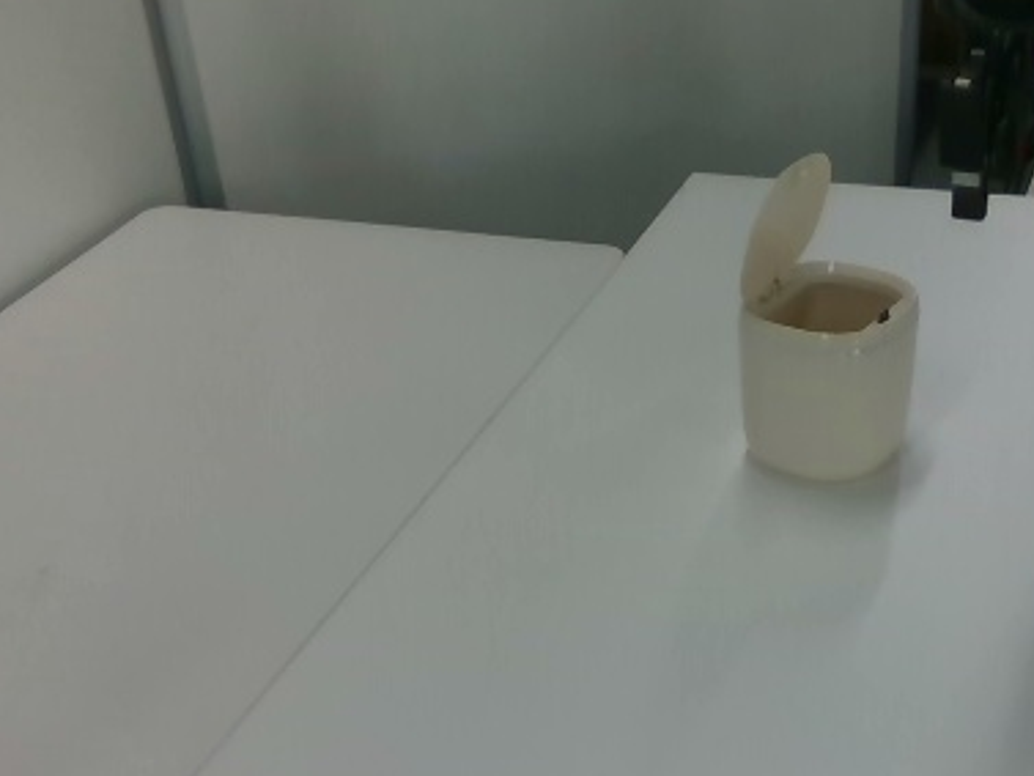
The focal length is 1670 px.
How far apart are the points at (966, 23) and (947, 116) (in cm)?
5.3
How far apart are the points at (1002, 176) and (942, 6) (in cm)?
14.3
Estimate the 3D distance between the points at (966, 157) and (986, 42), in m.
0.066
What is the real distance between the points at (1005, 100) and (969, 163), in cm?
4.3
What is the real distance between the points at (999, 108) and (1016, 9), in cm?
6.1
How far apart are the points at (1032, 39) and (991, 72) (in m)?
0.052
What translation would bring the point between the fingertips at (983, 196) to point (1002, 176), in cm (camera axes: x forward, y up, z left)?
1.6, 1.7, -1.6
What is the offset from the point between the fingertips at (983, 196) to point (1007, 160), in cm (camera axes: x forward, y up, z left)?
0.8, 2.5, -1.8
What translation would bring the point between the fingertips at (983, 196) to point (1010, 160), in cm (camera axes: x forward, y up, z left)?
0.7, 2.5, -1.9
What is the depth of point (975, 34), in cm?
97.2
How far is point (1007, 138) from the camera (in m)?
1.072
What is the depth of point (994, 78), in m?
0.986
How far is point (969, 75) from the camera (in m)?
0.971
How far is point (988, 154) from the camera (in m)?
1.011
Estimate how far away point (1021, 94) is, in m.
1.043
